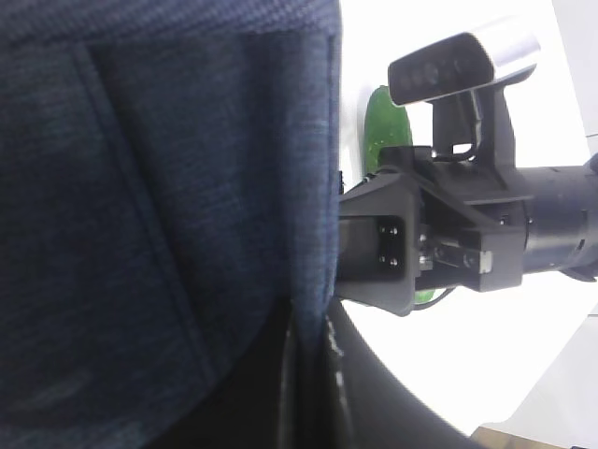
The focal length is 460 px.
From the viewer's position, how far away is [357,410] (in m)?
0.07

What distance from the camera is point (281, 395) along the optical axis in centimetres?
7.4

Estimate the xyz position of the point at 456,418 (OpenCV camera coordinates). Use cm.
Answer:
(15.3, 20.4, 45.2)

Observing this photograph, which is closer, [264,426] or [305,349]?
[264,426]

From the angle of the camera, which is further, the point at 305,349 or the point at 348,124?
the point at 348,124

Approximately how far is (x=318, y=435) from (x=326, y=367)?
1.6 cm

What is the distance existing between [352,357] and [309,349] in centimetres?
1.8

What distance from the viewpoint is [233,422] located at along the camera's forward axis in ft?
0.22

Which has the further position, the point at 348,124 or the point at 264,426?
the point at 348,124

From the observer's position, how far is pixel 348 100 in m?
0.41

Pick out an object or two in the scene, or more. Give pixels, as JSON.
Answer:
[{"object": "navy fabric", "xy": [168, 188]}]

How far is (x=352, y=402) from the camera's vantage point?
72 mm

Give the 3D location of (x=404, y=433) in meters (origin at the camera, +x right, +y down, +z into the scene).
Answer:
(0.014, 0.031, 0.063)

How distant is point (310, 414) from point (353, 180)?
0.31 metres

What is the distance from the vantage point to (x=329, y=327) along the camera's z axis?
9.8 centimetres

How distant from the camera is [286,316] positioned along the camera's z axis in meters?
0.10

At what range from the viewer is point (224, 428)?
0.06 metres
